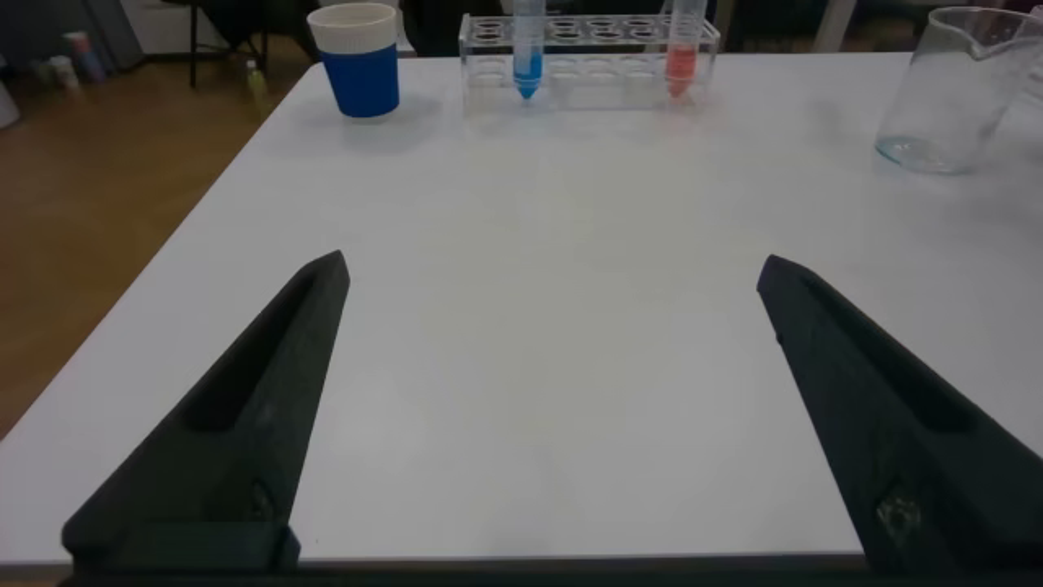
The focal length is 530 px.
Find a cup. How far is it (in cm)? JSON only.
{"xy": [360, 95], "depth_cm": 48.2}
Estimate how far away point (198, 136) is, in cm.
211.0
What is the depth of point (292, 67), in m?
2.66
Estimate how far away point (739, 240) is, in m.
0.36
